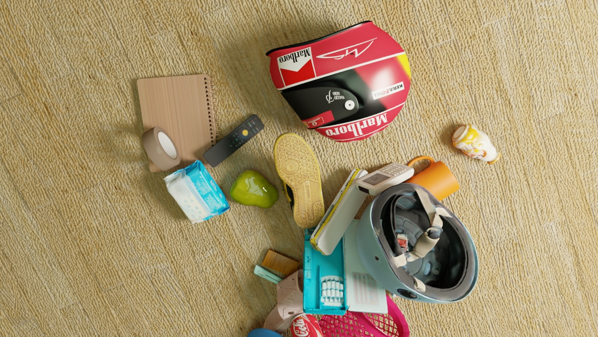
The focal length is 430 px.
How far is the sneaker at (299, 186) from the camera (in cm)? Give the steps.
Opposite edges: (283, 133), (316, 225)
Physical span across the view ≈ 21.2 cm
Span in the image = √((316 - 283)² + (225 - 133)²) = 98 px
Distance from the camera = focal length × physical span / span in the image = 430 × 21.2 / 98 = 93.0 cm
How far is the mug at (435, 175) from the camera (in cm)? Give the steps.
Opposite edges: (407, 162), (457, 190)
Physical span across the view ≈ 13.1 cm
Span in the image = √((457 - 407)² + (190 - 162)²) = 57 px
Distance from the camera = focal length × physical span / span in the image = 430 × 13.1 / 57 = 98.8 cm
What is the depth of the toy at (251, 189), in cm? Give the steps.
Opposite edges: (229, 191), (278, 191)
Physical span across the view ≈ 11.1 cm
Span in the image = 278 - 229 = 49 px
Distance from the camera = focal length × physical span / span in the image = 430 × 11.1 / 49 = 97.4 cm
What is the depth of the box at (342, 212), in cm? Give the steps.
Opposite edges: (366, 171), (317, 250)
Physical span across the view ≈ 20.7 cm
Span in the image = √((366 - 317)² + (250 - 171)²) = 93 px
Distance from the camera = focal length × physical span / span in the image = 430 × 20.7 / 93 = 95.7 cm
